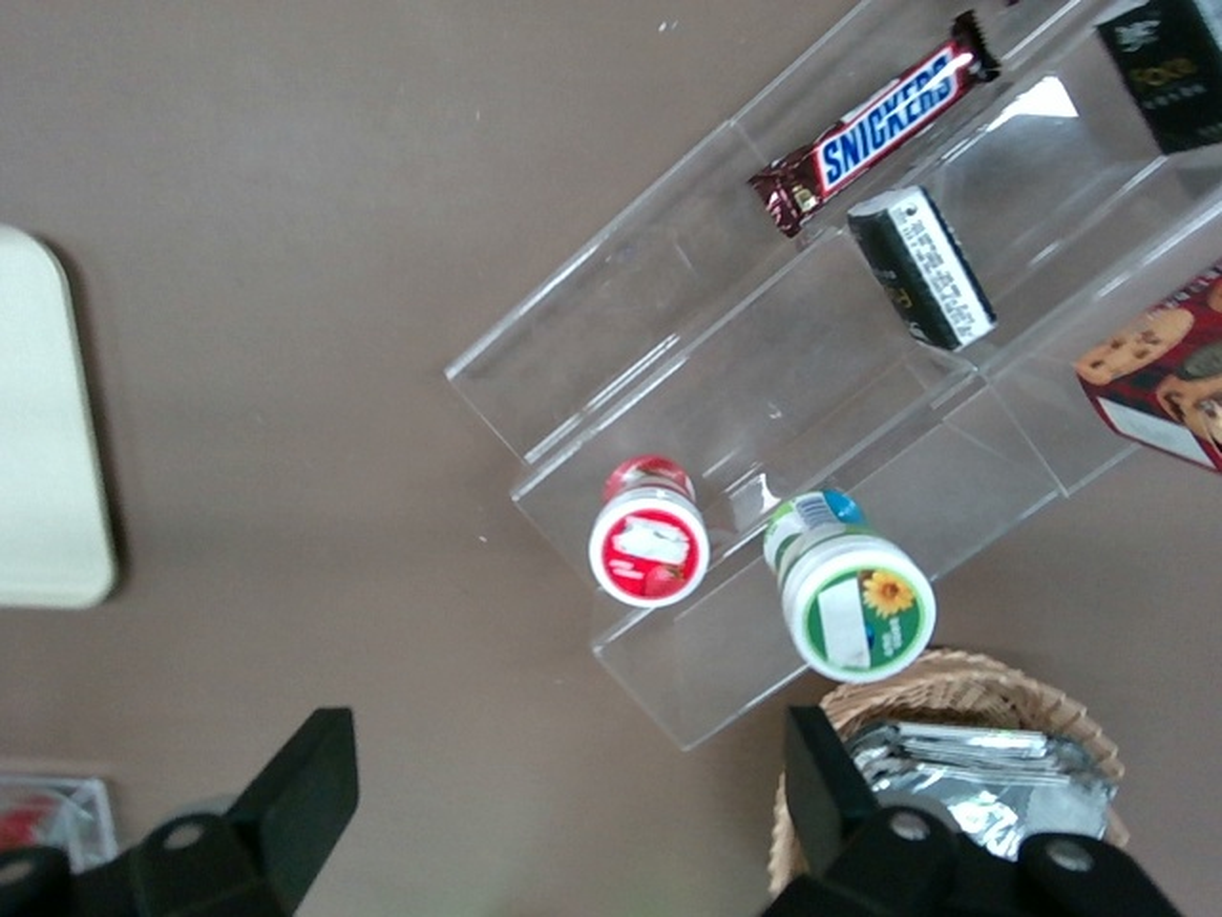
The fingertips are 13.9 inches off the table.
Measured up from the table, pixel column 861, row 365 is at 3.2 inches.
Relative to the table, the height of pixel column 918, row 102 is 1.9 inches.
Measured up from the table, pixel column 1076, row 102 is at 1.1 inches.
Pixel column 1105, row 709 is 0.0 inches above the table.
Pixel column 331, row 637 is 0.0 inches above the table.
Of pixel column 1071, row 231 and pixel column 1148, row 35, pixel column 1071, row 231 is lower.
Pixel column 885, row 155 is 1.7 inches above the table.
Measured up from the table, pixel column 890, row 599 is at 9.2 inches.
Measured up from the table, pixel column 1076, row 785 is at 3.2 inches.
